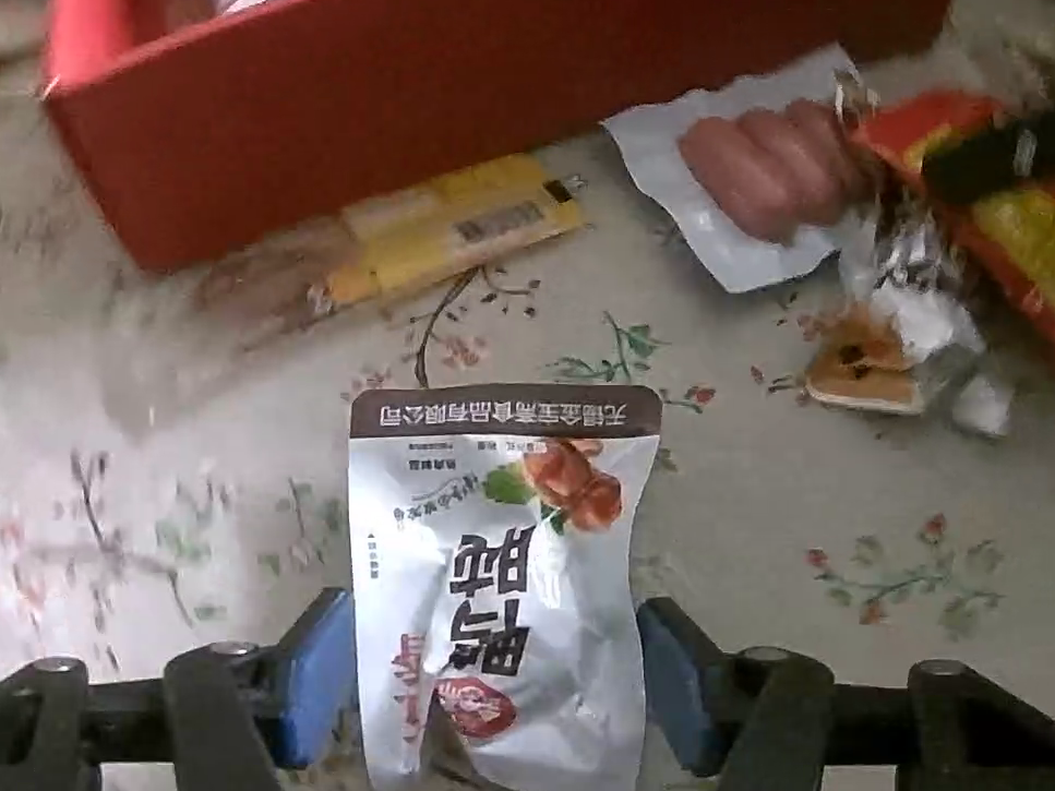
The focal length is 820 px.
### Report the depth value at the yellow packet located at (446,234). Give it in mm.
Approximately 204 mm

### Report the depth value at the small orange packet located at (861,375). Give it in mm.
Approximately 180 mm

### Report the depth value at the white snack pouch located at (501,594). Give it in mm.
Approximately 148 mm

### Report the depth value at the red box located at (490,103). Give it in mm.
Approximately 200 mm

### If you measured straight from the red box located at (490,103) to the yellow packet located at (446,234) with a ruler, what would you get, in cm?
Approximately 4 cm

